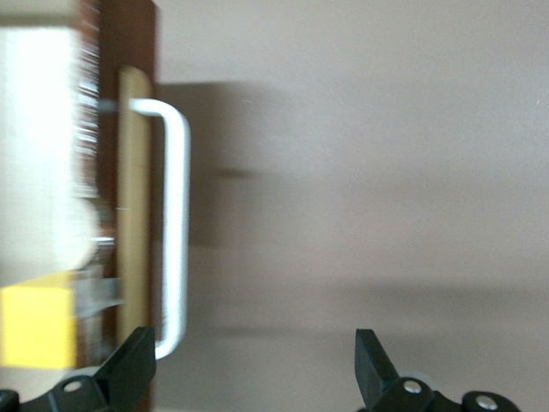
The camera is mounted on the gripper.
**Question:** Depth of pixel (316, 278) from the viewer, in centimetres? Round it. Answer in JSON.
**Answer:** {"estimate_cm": 35}

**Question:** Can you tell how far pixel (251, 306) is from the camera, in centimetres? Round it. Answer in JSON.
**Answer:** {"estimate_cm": 36}

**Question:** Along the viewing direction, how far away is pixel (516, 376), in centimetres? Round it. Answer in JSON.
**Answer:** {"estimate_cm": 32}

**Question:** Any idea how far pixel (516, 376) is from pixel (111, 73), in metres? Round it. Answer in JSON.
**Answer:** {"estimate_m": 0.42}

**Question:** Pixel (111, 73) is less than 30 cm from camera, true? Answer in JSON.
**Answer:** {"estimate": true}

